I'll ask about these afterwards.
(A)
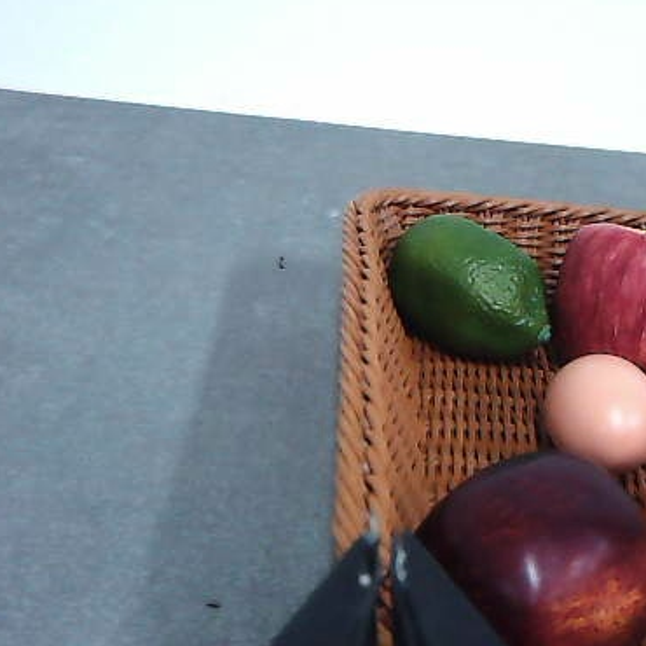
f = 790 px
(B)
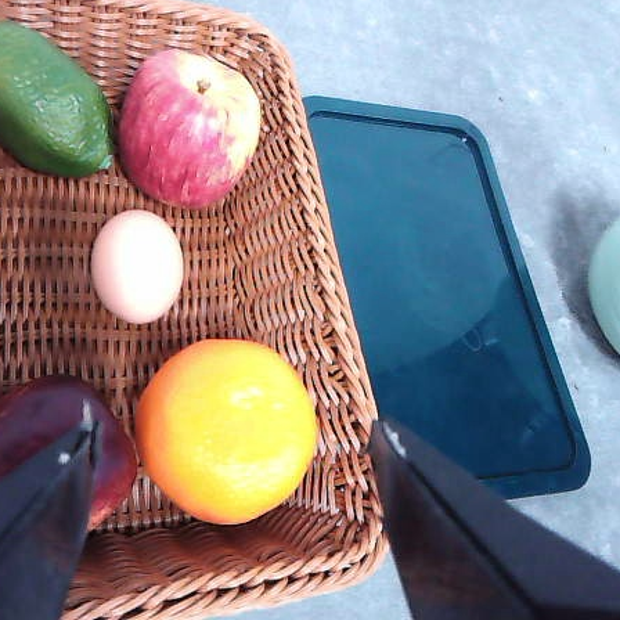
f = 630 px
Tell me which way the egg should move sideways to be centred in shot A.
Left
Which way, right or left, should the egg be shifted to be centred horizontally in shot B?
Right
